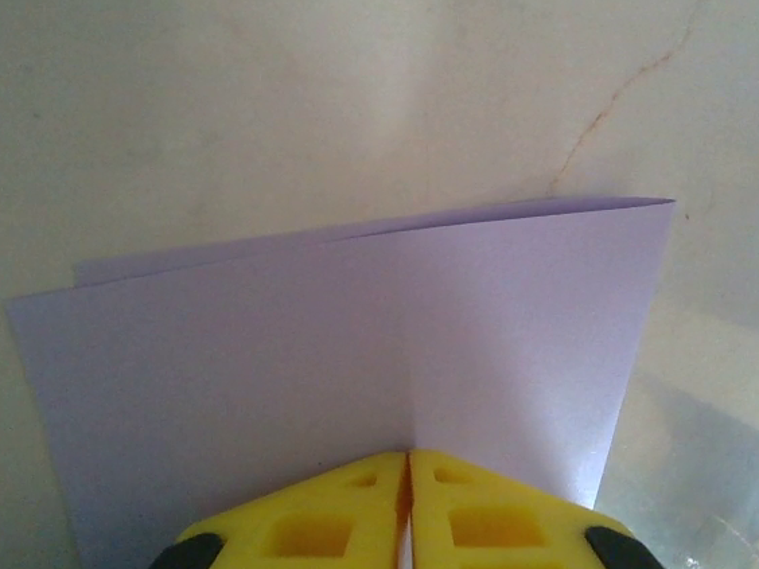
What left-right shift would put the TCP in line with the paper at (x=198, y=388) in centimeters?
Left: 2.6cm
